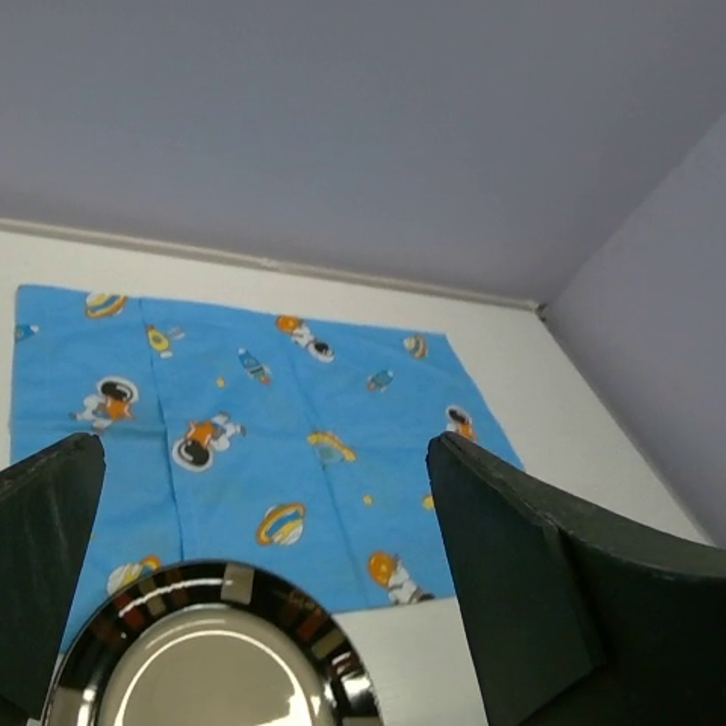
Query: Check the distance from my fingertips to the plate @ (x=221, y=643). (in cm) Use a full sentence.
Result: The straight-line distance between the gripper tips and the plate @ (x=221, y=643) is 32.3 centimetres.
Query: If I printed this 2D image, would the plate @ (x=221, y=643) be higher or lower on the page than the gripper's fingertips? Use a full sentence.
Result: In the 2D image, the plate @ (x=221, y=643) appears lower than the gripper's fingertips.
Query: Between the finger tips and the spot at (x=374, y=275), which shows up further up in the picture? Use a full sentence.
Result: In the picture, the spot at (x=374, y=275) appears further up.
